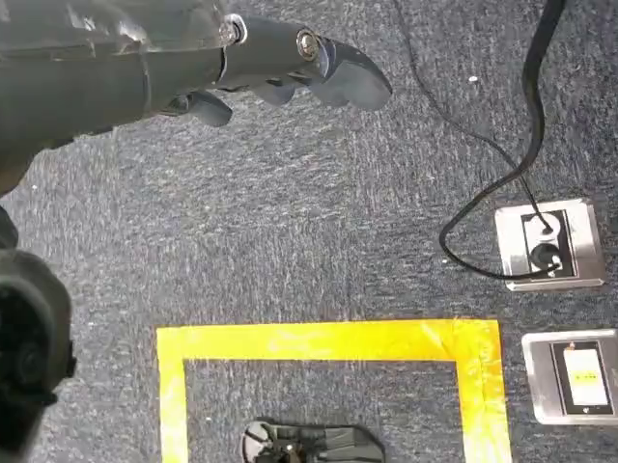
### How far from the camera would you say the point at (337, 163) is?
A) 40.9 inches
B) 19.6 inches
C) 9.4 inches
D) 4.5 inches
B)

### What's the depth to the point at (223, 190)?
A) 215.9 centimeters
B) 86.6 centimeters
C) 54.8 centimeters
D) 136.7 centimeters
C)

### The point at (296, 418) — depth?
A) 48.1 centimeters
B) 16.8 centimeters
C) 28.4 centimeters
A)

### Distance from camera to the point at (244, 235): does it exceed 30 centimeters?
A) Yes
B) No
A)

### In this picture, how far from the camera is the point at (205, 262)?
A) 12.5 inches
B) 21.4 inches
B)

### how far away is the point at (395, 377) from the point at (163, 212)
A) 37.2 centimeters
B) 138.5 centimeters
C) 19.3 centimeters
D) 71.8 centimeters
A)

